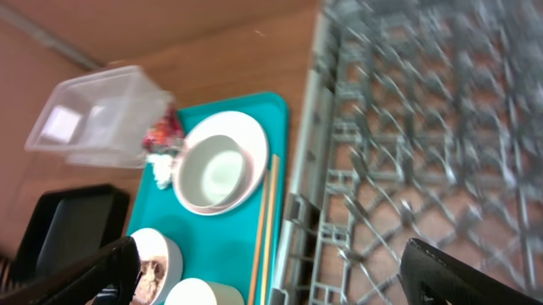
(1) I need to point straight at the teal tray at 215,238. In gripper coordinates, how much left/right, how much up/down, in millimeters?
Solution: 85 millimeters left; 232 millimeters down.
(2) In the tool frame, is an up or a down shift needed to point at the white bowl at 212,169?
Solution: Down.
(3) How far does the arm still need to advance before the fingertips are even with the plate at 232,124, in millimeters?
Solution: ~391 millimeters.
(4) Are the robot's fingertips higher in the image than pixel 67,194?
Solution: No.
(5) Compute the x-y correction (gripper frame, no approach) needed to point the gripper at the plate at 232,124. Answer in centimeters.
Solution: 6.7 centimeters left; 8.7 centimeters down.
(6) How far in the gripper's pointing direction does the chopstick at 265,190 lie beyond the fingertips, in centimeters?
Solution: ~28.7 centimeters.
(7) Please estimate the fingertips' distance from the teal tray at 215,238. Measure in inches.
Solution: ~14.2 inches.
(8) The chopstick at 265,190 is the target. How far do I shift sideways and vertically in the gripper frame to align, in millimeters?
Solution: 8 millimeters left; 158 millimeters down.
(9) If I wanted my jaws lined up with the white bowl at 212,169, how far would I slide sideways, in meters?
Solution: 0.101 meters left.
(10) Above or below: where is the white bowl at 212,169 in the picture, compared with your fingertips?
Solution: Above.
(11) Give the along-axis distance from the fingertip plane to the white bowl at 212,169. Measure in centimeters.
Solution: ~35.3 centimeters.
